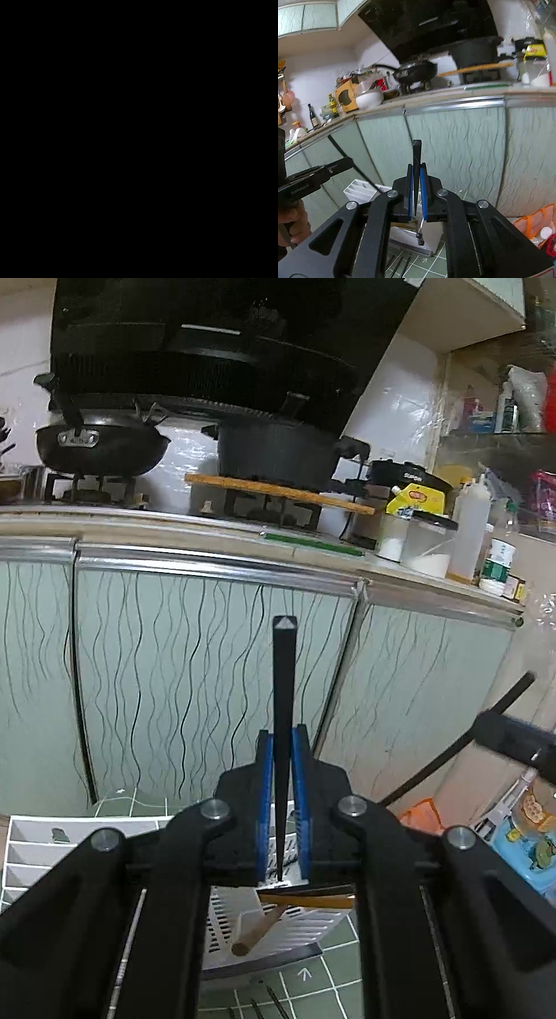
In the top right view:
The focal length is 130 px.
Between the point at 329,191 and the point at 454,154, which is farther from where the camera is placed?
the point at 329,191

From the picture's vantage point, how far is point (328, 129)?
2.299 ft

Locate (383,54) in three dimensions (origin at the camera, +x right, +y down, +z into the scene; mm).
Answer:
(-362, -903, 1161)

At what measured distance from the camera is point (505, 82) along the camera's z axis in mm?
461

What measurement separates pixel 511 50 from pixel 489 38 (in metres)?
0.387

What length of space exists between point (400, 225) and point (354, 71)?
1166 mm

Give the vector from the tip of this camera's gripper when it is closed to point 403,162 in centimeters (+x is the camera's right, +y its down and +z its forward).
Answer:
(-8.4, 10.9, 66.1)

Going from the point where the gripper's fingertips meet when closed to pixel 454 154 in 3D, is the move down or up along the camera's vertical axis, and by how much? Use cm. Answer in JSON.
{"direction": "down", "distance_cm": 3.4}

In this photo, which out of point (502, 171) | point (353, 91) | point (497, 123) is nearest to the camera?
point (497, 123)

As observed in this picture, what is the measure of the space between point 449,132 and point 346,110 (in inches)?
41.03

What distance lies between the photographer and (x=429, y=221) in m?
0.068

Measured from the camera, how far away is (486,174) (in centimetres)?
52.6

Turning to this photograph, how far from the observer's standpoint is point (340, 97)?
1.138m

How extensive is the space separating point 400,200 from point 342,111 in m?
1.309

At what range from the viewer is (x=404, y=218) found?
0.066 meters

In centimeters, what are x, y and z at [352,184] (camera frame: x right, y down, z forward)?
(-18.1, 12.9, 32.4)

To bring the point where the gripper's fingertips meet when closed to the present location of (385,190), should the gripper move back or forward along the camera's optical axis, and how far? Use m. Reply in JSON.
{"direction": "forward", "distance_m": 0.165}

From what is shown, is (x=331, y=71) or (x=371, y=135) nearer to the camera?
(x=371, y=135)

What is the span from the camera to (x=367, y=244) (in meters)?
0.041

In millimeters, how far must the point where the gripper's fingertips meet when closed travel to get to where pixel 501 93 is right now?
414

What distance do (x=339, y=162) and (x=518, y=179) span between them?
2.087 ft

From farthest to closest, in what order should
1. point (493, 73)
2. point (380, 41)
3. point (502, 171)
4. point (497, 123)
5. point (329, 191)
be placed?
point (380, 41) → point (329, 191) → point (493, 73) → point (502, 171) → point (497, 123)

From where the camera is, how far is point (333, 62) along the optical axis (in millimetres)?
1092

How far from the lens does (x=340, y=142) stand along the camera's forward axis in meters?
0.774

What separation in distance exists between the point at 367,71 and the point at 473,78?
909 millimetres

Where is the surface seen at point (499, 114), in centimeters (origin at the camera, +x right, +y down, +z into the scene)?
(29.3, -8.5, 39.5)

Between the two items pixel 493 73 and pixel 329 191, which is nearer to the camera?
pixel 493 73
